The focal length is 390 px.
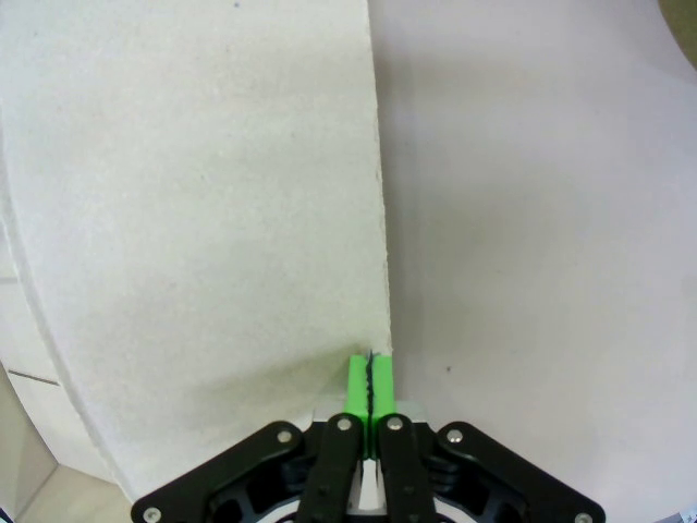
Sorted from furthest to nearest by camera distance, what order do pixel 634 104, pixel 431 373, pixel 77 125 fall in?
pixel 431 373
pixel 634 104
pixel 77 125

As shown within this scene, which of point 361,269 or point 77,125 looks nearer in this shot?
point 77,125

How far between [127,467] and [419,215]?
165 mm

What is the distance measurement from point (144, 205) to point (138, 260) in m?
0.02

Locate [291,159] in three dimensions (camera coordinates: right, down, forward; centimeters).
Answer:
(-1.9, -3.6, 12.0)

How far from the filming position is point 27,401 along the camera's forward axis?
0.26 m

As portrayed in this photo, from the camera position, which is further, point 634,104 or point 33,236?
point 634,104

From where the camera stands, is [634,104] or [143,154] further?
[634,104]

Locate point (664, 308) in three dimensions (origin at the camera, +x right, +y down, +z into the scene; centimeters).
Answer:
(18.0, 2.1, 16.8)

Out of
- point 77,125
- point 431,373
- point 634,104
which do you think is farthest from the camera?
point 431,373

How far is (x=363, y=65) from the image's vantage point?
0.390ft

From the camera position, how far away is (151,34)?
0.09 m

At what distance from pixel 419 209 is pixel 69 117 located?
14.0 centimetres

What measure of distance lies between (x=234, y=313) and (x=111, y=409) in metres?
0.06

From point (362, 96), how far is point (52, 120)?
101 millimetres

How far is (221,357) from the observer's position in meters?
0.13

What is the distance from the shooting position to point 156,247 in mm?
111

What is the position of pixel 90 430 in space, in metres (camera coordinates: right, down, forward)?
(-0.099, 0.061, 0.117)

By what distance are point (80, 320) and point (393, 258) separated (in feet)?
0.43

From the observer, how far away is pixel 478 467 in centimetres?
8.5

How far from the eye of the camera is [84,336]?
0.11 m

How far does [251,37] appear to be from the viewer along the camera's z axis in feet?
0.34

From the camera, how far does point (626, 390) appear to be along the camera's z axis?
0.625 feet
